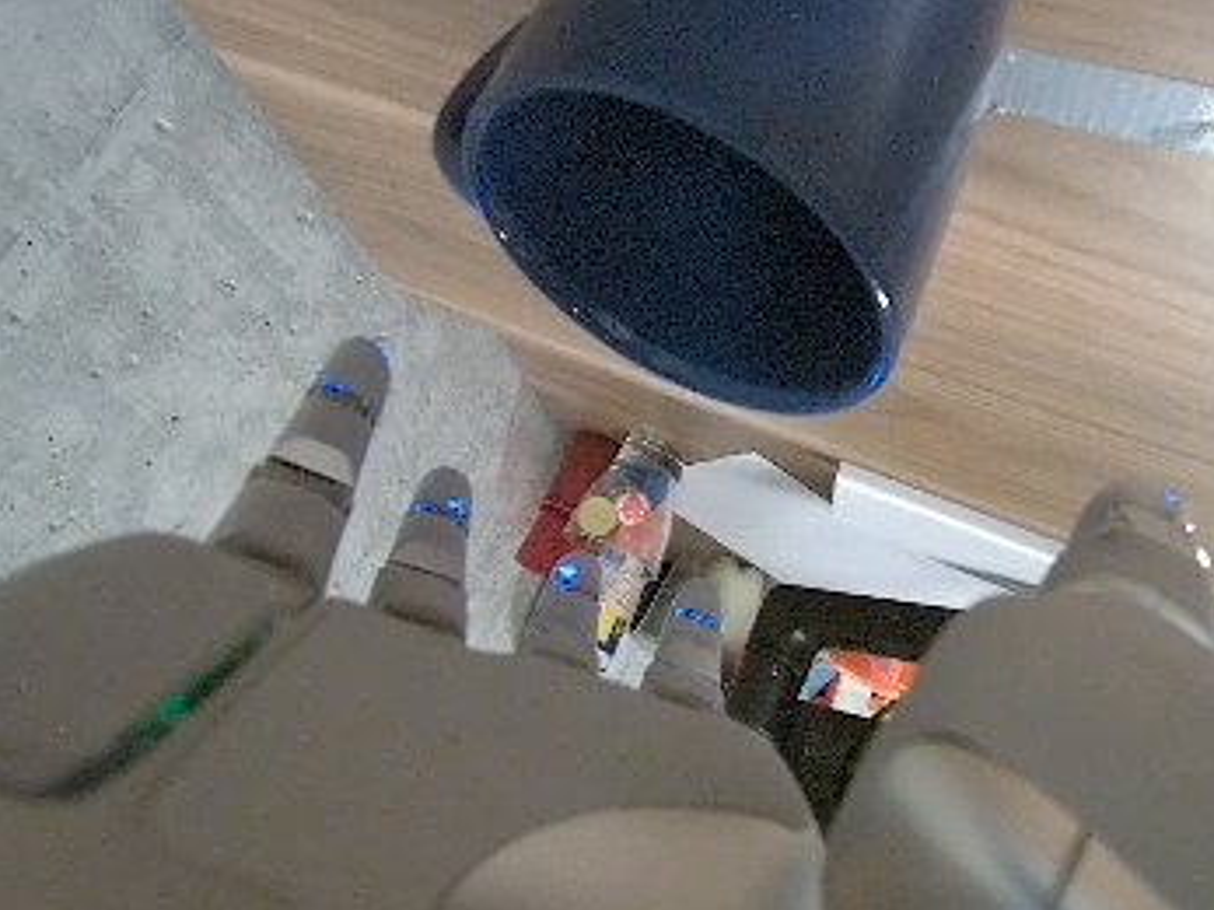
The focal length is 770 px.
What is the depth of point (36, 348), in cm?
32.2
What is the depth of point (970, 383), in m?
0.318
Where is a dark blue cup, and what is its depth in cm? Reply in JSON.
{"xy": [718, 120], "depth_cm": 10.2}
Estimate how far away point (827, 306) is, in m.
0.165
